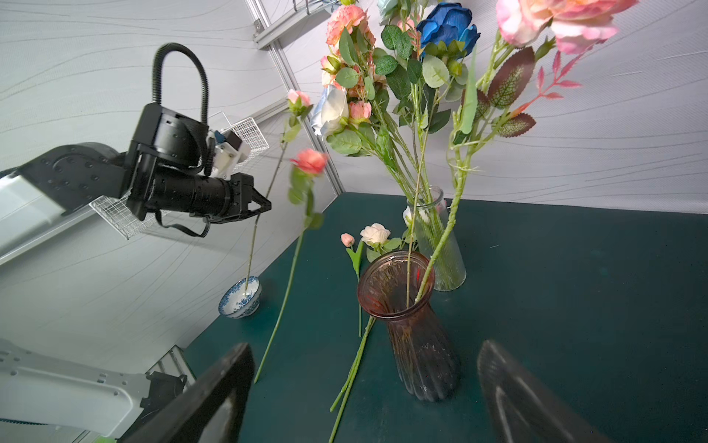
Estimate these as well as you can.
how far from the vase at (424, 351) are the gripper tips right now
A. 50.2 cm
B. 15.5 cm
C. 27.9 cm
C
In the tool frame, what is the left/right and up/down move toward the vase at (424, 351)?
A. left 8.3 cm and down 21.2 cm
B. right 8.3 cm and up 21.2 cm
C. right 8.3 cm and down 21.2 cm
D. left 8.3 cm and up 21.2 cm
C
